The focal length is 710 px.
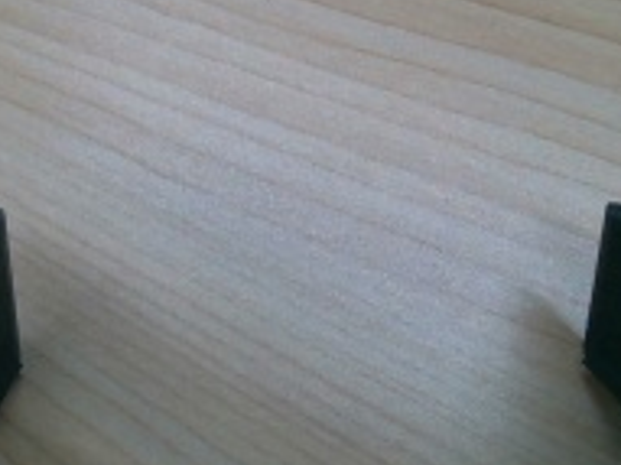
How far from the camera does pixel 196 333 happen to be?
0.10m

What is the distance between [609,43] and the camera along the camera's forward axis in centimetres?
13.5

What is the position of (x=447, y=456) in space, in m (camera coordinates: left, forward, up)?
(-0.018, 0.101, -0.031)

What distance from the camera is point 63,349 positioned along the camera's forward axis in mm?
102

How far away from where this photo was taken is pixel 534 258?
0.12 meters

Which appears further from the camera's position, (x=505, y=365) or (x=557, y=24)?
(x=557, y=24)

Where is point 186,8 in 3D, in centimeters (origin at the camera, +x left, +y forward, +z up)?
(2.3, 13.0, 4.3)

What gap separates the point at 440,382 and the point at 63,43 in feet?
0.29

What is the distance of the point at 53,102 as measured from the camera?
0.391 ft

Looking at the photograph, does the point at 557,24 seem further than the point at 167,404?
Yes

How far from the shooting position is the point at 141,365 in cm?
10.2

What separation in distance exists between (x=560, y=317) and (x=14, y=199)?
0.09 meters

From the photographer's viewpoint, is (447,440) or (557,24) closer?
(447,440)

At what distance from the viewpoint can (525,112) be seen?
12.6 cm

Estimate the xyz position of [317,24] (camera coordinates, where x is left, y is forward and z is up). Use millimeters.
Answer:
(-1, 131, 39)

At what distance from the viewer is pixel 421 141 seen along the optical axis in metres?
0.12

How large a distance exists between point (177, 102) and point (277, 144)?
19 millimetres

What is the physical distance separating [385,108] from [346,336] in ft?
0.14

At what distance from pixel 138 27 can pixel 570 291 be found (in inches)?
3.42

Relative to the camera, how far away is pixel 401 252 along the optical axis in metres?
0.11

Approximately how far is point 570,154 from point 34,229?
0.294ft
